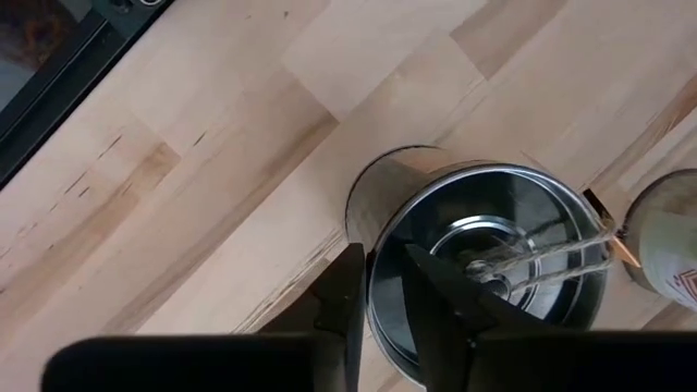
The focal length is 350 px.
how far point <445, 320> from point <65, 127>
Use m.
0.172 m
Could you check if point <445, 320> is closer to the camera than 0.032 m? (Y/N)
N
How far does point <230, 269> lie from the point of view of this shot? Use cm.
17.0 cm
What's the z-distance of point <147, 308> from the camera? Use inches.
6.7 in
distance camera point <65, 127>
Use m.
0.151 m
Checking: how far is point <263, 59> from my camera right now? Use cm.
15.1 cm
